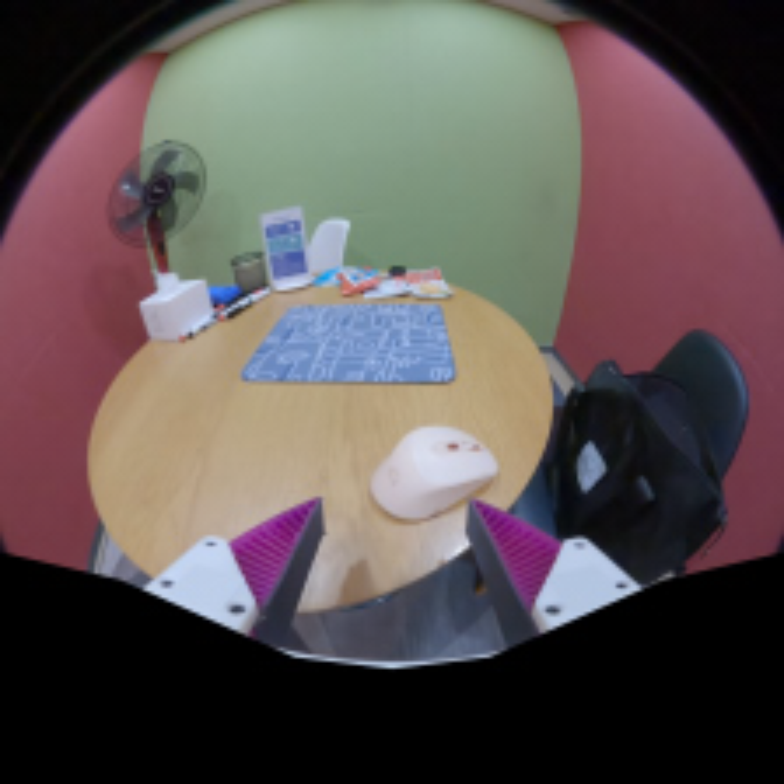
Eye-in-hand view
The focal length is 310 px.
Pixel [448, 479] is 3.1 cm above the tabletop.
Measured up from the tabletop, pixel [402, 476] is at 3.1 cm.
